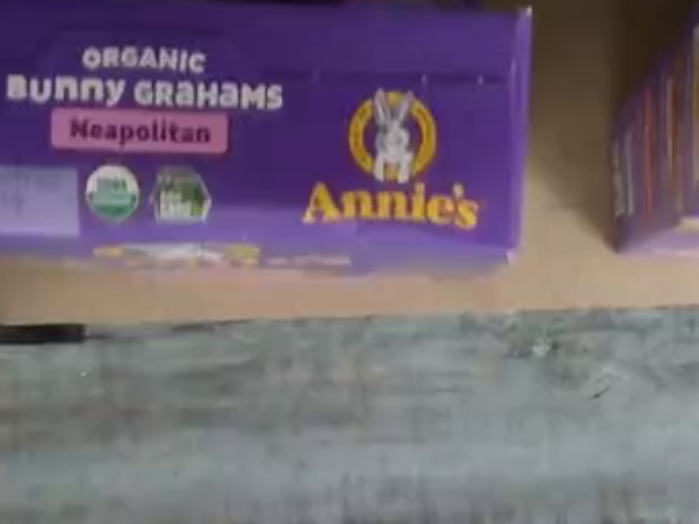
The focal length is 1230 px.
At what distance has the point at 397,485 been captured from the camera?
0.485 metres

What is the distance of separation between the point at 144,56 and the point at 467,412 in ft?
0.951

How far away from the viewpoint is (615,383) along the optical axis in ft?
1.578

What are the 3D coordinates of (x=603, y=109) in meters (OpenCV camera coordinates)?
(0.086, -0.052, 0.420)

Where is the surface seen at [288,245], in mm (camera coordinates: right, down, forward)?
(-12, -3, 238)

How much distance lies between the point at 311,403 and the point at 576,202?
0.140 meters

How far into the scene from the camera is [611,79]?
0.420 m

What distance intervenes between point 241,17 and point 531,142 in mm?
212

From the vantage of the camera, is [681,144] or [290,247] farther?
[681,144]

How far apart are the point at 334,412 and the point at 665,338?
134 millimetres

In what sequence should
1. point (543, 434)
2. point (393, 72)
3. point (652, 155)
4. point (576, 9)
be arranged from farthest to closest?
point (543, 434) > point (576, 9) > point (652, 155) > point (393, 72)

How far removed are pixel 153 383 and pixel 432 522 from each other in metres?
0.125

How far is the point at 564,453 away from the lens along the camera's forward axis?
480mm

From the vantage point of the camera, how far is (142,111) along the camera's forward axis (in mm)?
224

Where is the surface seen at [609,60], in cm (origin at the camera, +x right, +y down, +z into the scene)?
(8.8, -6.8, 42.1)

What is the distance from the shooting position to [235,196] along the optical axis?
0.728 ft

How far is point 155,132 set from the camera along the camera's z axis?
223 mm

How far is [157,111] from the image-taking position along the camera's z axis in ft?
0.733

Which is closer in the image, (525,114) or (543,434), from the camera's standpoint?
(525,114)

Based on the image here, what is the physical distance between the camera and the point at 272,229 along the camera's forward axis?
22.3cm

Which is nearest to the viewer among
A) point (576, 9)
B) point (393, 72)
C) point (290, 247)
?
point (393, 72)

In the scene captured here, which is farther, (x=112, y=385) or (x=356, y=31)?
(x=112, y=385)

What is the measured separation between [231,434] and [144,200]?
0.282 m
